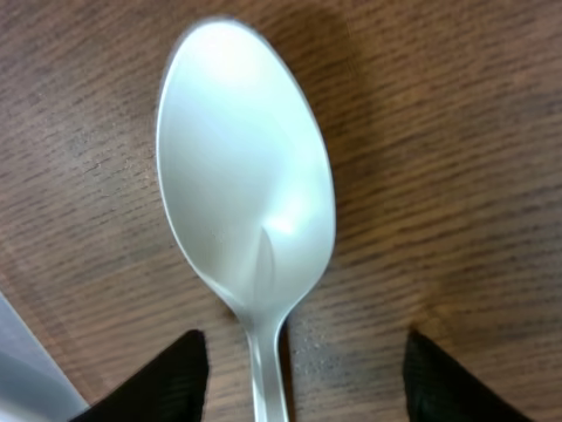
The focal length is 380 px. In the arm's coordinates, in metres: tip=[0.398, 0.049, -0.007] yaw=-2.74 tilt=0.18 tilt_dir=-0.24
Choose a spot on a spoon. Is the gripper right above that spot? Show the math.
Spoon: pixel (245, 177)
Where the gripper would land: (308, 333)
Error right in the picture ~ -0.013 m
Error up in the picture ~ 0.044 m
Picture right, in the arm's axes = (cos(yaw), sin(yaw)) = (cos(-2.74), sin(-2.74)) = (-0.920, -0.391)
Picture up, in the arm's axes = (-sin(yaw), cos(yaw)) = (0.391, -0.920)
Move = error right * picture right + error up * picture up = -0.013 * (-0.920, -0.391) + 0.044 * (0.391, -0.920) = (0.029, -0.035) m
Target = tip + move = (0.398, 0.049) + (0.029, -0.035) = (0.427, 0.014) m
Distance to move = sqrt(0.029**2 + (-0.035)**2) = 0.045 m
Lined up (within 0.02 m)? 0.045 >= 0.02, so no
